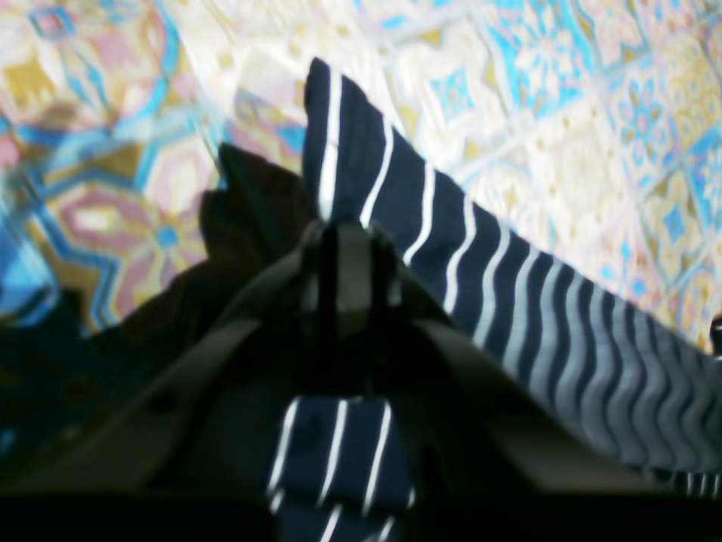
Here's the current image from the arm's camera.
depth excess of the point at 455,60 over the point at 187,28 (cm): 6.9
measured depth of the point at 444,353 (cm): 7.5
the point at 289,295 depth value (cm): 9.1
camera depth of the point at 139,321 (cm): 16.0
nearest to cam (the point at 701,222|the point at 79,175): point at 79,175
